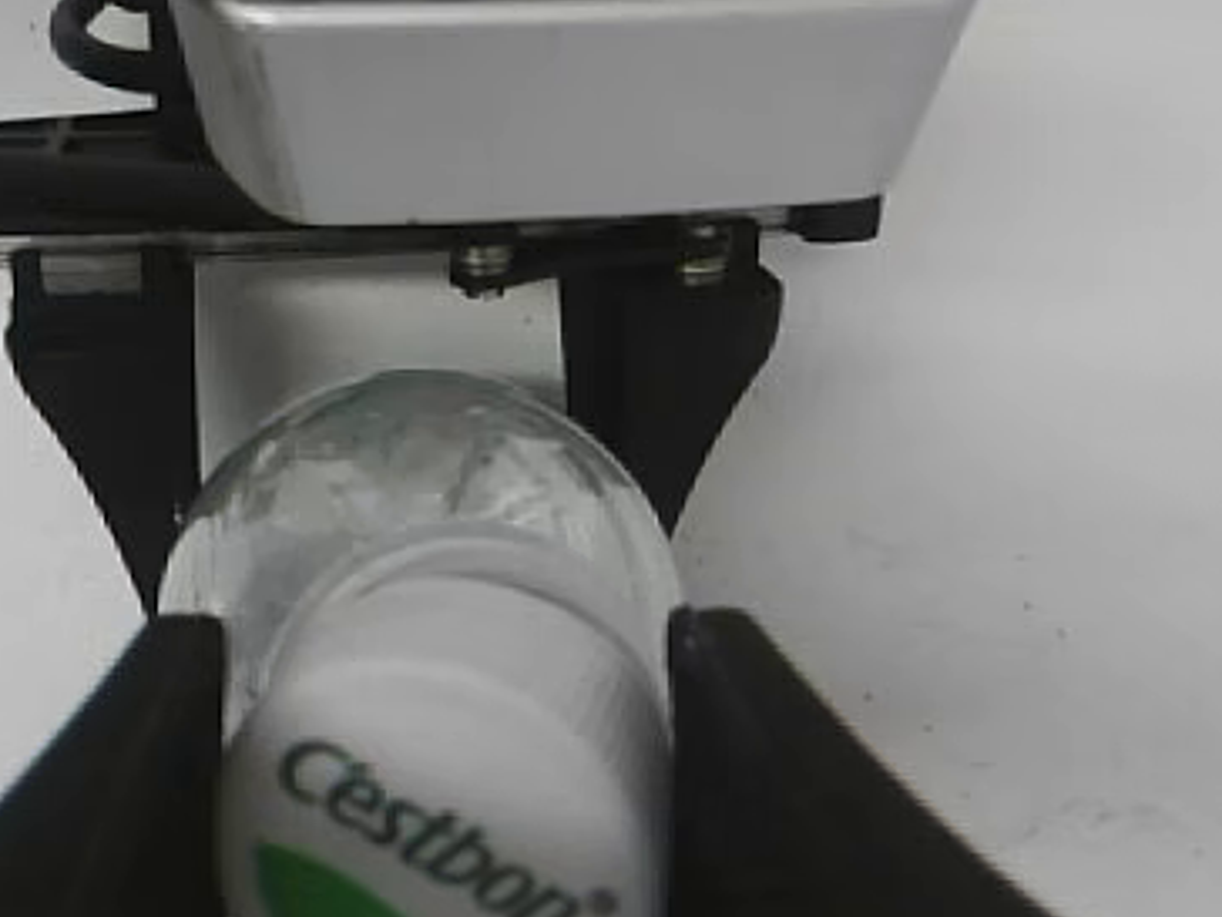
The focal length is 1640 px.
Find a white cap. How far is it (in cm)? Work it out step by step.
Position in the image: (448, 760)
Endpoints: (223, 811), (666, 811)
Span in the image = 666 - 223 = 443 px
True span ≈ 2.8 cm
Depth = focal length · true span / span in the image = 1640 · 2.8 / 443 = 10.4 cm
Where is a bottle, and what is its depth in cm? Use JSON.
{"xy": [434, 569], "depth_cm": 11.4}
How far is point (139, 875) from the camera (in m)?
0.091
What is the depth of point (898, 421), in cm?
29.1
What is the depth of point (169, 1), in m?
0.151
